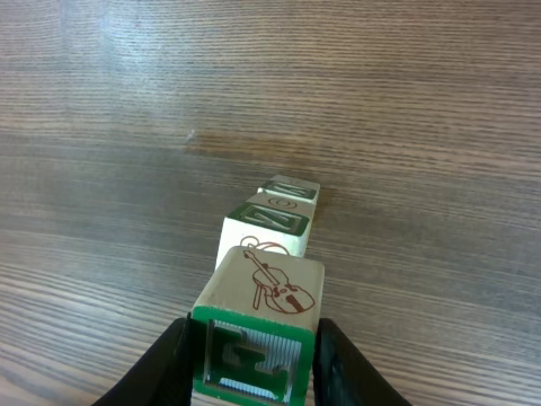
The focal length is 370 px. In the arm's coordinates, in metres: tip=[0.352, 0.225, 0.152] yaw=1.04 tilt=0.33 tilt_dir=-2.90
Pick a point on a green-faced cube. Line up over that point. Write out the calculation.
Green-faced cube: pixel (256, 309)
Going straight down, the gripper lands at: (253, 336)
Gap right in the picture ~ 0.002 m
Gap up in the picture ~ 0.010 m
Picture right, in the arm's axes = (cos(yaw), sin(yaw)) = (cos(1.04), sin(1.04)) = (0.506, 0.862)
Picture up, in the arm's axes = (-sin(yaw), cos(yaw)) = (-0.862, 0.506)
Move = gap right * picture right + gap up * picture up = 0.002 * (0.506, 0.862) + 0.010 * (-0.862, 0.506) = (-0.008, 0.007) m
New position = tip + move = (0.352, 0.225) + (-0.008, 0.007) = (0.344, 0.232) m
Distance to move = sqrt((-0.008)**2 + 0.007**2) = 0.011 m
Lined up before moving (within 0.02 m)? 0.011 < 0.02, so yes
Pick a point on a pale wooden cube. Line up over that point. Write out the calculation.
Pale wooden cube: pixel (266, 226)
Going straight down, the gripper lands at: (253, 336)
Gap right in the picture ~ -0.007 m (as if seen from straight overhead; perspective puts the point's pixel right of the landing spot)
Gap up in the picture ~ 0.017 m
Picture right, in the arm's axes = (cos(yaw), sin(yaw)) = (cos(1.04), sin(1.04)) = (0.506, 0.862)
Picture up, in the arm's axes = (-sin(yaw), cos(yaw)) = (-0.862, 0.506)
Move = gap right * picture right + gap up * picture up = -0.007 * (0.506, 0.862) + 0.017 * (-0.862, 0.506) = (-0.018, 0.003) m
New position = tip + move = (0.352, 0.225) + (-0.018, 0.003) = (0.334, 0.228) m
Distance to move = sqrt((-0.018)**2 + 0.003**2) = 0.018 m
Lined up before moving (within 0.02 m)? 0.018 < 0.02, so yes
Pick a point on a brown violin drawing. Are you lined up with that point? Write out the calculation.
Brown violin drawing: pixel (284, 297)
Going straight down, the gripper lands at: (253, 336)
Gap right in the picture ~ 0.008 m
Gap up in the picture ~ 0.010 m
Picture right, in the arm's axes = (cos(yaw), sin(yaw)) = (cos(1.04), sin(1.04)) = (0.506, 0.862)
Picture up, in the arm's axes = (-sin(yaw), cos(yaw)) = (-0.862, 0.506)
Move = gap right * picture right + gap up * picture up = 0.008 * (0.506, 0.862) + 0.010 * (-0.862, 0.506) = (-0.005, 0.012) m
New position = tip + move = (0.352, 0.225) + (-0.005, 0.012) = (0.347, 0.237) m
Distance to move = sqrt((-0.005)**2 + 0.012**2) = 0.013 m
Lined up (within 0.02 m)? 0.013 < 0.02, so yes
